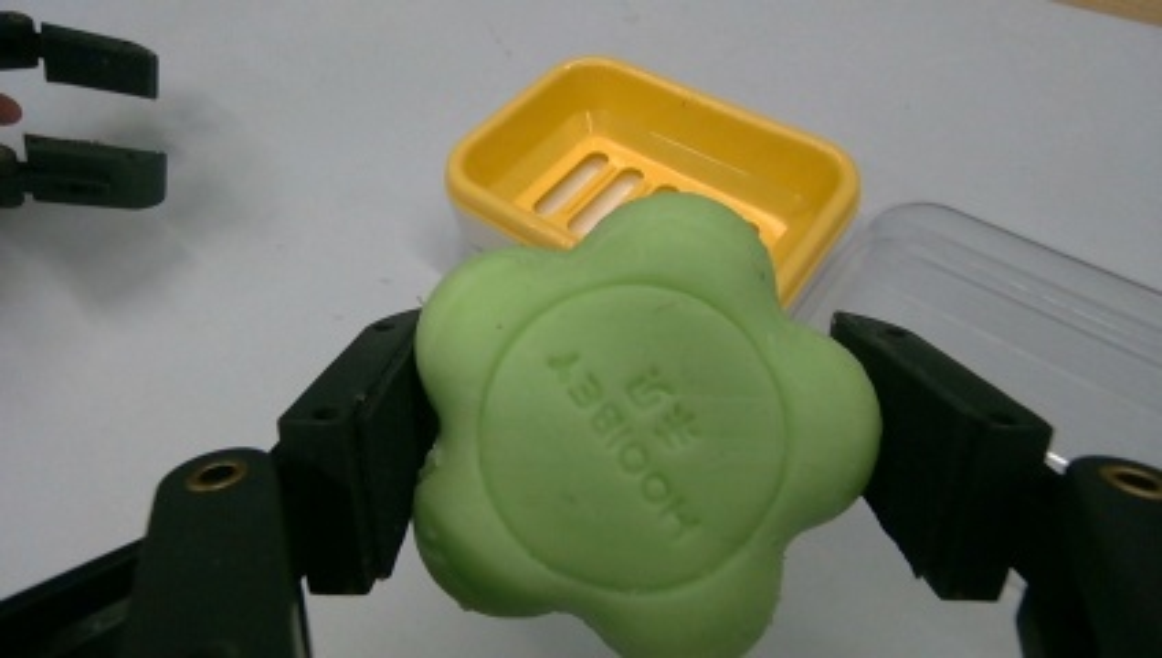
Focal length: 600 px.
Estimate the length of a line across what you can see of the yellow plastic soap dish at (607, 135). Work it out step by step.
Actual span: about 13.6 cm
Opposite edges: (466, 139), (852, 209)
Apparent span = sqrt((852 - 466)^2 + (209 - 139)^2) = 392 px
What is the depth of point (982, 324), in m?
0.201
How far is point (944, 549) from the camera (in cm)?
7.1
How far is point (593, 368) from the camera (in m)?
0.067
